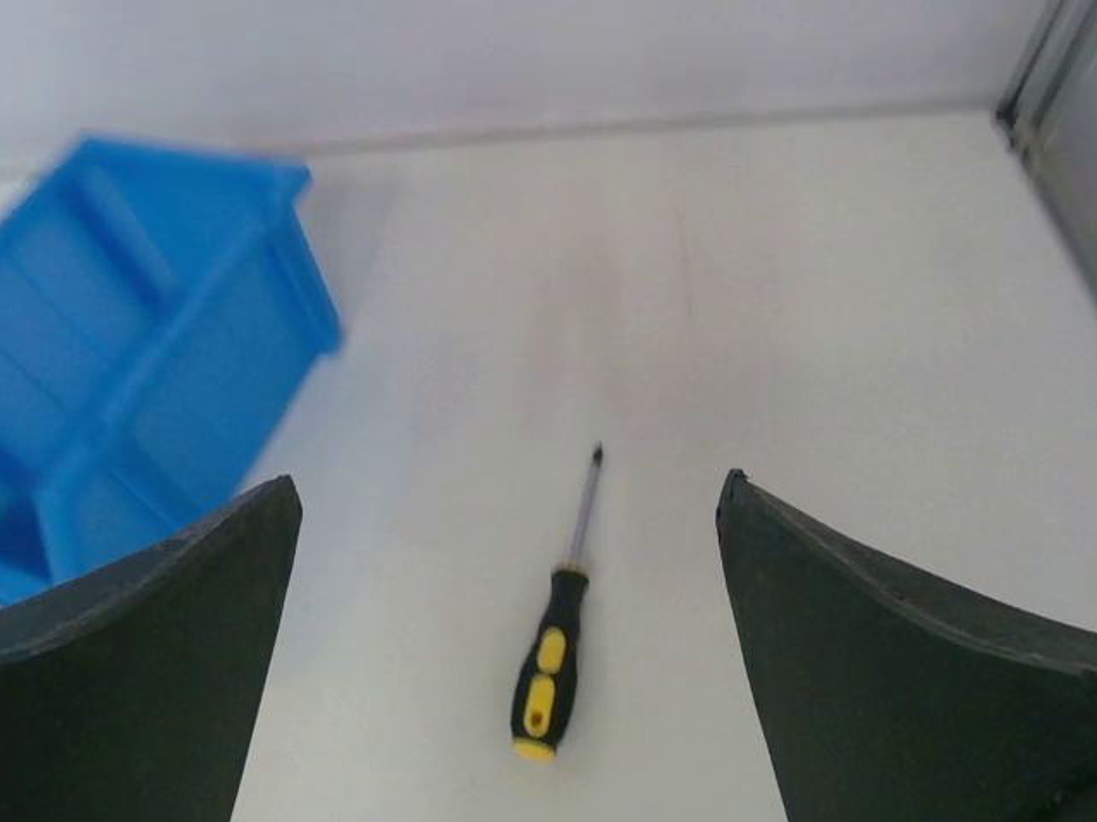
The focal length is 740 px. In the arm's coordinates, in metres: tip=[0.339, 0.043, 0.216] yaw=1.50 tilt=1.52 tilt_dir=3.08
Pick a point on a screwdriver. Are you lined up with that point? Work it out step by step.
Screwdriver: at (545, 692)
Where the gripper would land if lowered straight down: (568, 722)
Offset right in the image ≈ -0.009 m
Offset up in the image ≈ 0.010 m
Image right, in the arm's axes = (cos(yaw), sin(yaw)) = (cos(1.50), sin(1.50)) = (0.071, 0.997)
Image up, in the arm's axes = (-sin(yaw), cos(yaw)) = (-0.997, 0.071)
Move = offset right × image right + offset up × image up = -0.009 × (0.071, 0.997) + 0.010 × (-0.997, 0.071) = (-0.011, -0.008) m
New position = tip + move = (0.339, 0.043) + (-0.011, -0.008) = (0.328, 0.035) m
Length of the move = √((-0.011)² + (-0.008)²) = 0.014 m
Lined up (within 0.02 m)? 0.014 < 0.02, so yes
